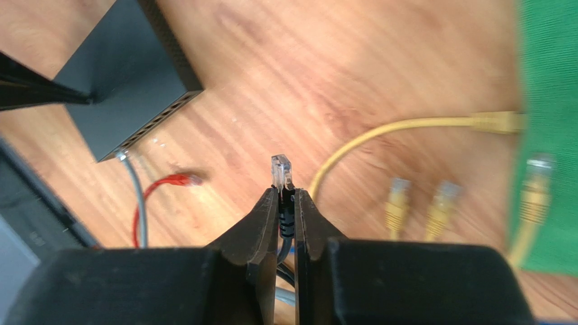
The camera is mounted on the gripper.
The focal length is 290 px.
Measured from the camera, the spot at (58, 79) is 30.6 cm away.
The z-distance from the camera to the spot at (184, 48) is 26.7 cm.
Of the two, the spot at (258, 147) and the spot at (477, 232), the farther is the spot at (258, 147).
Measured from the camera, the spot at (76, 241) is 43.1 cm away.
